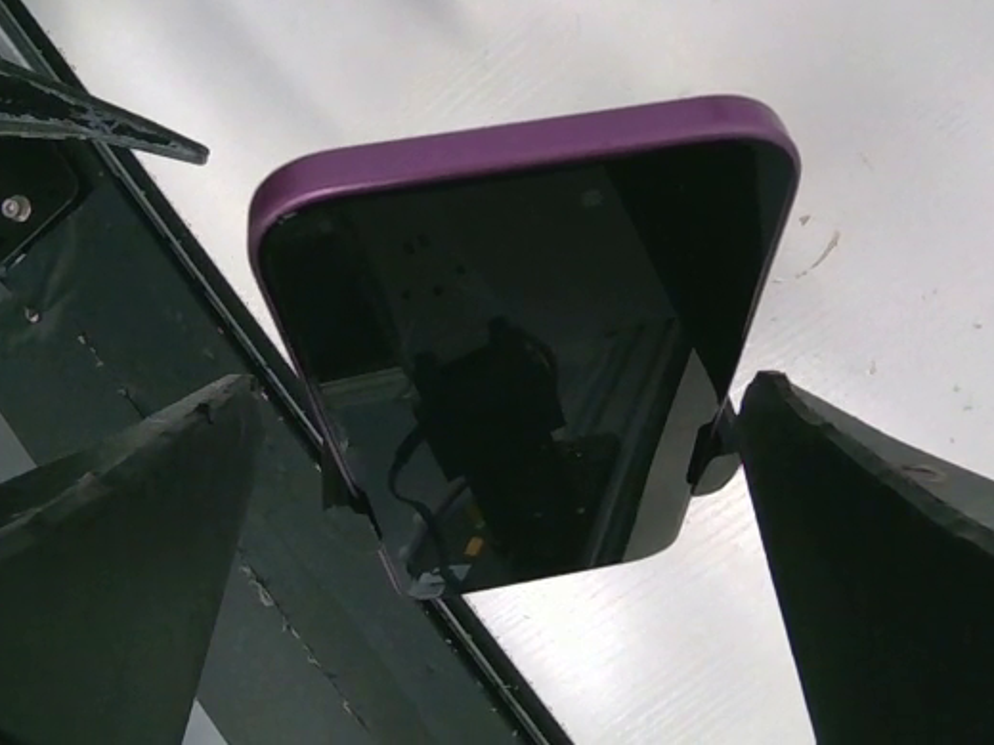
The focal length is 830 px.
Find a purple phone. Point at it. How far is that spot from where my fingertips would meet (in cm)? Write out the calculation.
Where the fingertips would meet: pixel (501, 392), depth ≈ 14.9 cm
Purple phone: pixel (511, 272), depth ≈ 10.8 cm
Forward = object depth - fingertip depth = 10.8 - 14.9 = -4.1 cm
Right of the fingertips ≈ 0.2 cm
Down from the fingertips ≈ -2.1 cm
Straight-line distance = sqrt(forward^2 + right^2 + down^2) = sqrt((-4.1)^2 + 0.2^2 + (-2.1)^2) = 4.6 cm
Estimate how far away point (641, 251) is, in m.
0.11
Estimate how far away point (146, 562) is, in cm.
9.1
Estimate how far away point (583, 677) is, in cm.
37.6
